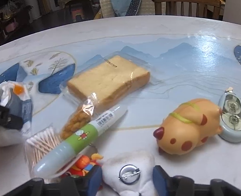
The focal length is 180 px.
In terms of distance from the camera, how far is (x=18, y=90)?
239 mm

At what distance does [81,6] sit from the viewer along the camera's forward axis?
315.3cm

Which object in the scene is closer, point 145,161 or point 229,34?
point 145,161

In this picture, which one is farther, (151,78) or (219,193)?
(151,78)

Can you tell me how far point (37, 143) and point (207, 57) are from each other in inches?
13.52

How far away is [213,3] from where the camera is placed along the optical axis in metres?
0.908

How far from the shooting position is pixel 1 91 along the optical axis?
0.213 metres

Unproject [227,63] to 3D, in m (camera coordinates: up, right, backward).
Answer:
(0.081, 0.219, -0.313)

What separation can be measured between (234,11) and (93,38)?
35.58 inches

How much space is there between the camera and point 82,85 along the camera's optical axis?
9.94 inches

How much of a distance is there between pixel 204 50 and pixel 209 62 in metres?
0.053

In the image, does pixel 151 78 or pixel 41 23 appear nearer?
pixel 151 78

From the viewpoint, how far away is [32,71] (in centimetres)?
35.9

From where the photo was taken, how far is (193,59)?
326 millimetres

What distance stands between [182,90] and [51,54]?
319 millimetres

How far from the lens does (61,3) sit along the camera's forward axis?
2.969m

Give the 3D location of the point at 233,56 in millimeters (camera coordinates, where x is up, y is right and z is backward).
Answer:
(106, 254, -336)
